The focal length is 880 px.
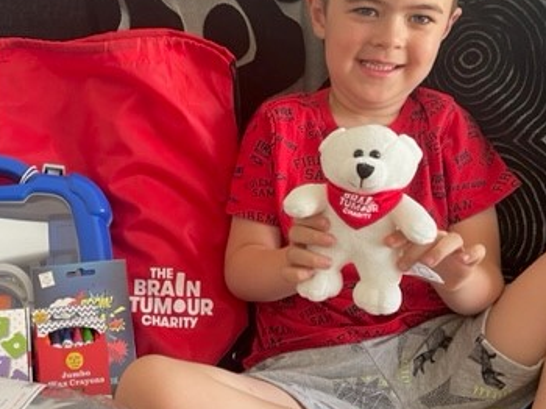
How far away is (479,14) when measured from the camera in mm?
1159

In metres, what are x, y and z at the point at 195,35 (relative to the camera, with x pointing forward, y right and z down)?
(1.17, -0.10, -0.23)

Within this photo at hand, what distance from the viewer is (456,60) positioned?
115 centimetres

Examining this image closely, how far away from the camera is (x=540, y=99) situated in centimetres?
112

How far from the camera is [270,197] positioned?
1.10m

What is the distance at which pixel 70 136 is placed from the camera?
1166 millimetres

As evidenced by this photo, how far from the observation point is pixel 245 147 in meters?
1.13

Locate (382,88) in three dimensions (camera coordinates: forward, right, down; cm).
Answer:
(105, 13, -14)

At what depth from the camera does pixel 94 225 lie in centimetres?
109

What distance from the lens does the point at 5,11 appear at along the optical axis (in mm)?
1199

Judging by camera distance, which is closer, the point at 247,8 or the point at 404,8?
the point at 404,8

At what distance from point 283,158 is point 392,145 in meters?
0.27

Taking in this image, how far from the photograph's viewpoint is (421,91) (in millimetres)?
1147

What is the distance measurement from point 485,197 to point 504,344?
19cm

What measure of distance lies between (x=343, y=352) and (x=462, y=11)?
47cm

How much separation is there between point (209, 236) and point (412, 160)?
360 mm

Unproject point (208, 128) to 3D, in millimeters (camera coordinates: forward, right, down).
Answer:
(1141, -85, -98)

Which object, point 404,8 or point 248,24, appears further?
point 248,24

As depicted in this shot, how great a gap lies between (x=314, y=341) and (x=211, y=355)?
0.14m

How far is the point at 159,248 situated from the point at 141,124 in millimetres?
165
